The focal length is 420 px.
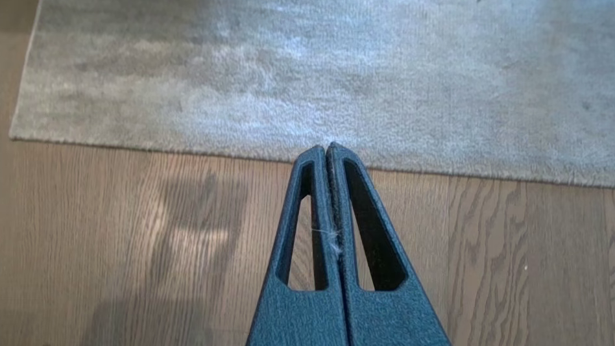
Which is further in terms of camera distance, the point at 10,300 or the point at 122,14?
the point at 122,14

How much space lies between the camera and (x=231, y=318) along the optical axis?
0.630m

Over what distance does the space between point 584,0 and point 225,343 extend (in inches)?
33.23

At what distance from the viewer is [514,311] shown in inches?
25.31

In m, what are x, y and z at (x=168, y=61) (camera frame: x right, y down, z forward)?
(-0.237, -0.189, 0.704)

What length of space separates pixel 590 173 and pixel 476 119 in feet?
0.666

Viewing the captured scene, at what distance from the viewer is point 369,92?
0.703m

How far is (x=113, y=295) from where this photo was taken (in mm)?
633

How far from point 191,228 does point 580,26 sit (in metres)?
0.751

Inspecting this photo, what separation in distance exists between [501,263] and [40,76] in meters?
0.816

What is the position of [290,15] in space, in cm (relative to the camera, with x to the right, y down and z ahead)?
(-3.0, -27.4, 72.9)

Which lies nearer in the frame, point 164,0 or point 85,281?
point 85,281

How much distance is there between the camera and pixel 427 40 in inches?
28.66

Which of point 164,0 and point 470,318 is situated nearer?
point 470,318

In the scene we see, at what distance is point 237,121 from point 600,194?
23.79 inches

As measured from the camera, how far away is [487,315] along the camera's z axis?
63.8cm

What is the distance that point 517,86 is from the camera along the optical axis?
0.716 metres

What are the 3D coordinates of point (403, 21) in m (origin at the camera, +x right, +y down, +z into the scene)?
(0.166, -0.263, 0.734)

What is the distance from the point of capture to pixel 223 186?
673mm

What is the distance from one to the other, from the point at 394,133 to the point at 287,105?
183 millimetres

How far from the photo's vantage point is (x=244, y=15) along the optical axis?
72.6 centimetres
